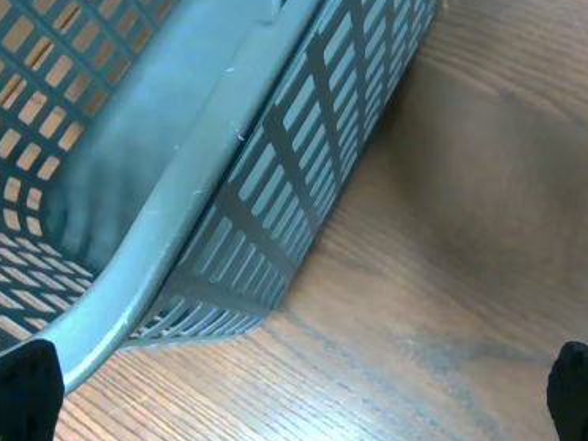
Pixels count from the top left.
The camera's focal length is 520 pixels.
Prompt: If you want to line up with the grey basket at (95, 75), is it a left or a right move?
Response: Left, no doubt.

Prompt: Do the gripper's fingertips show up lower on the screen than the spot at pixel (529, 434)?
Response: No.

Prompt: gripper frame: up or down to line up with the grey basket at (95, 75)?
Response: Go down.

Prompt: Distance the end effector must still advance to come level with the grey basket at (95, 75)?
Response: 37.0 centimetres ahead.

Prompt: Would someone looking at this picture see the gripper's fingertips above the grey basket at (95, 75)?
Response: No.

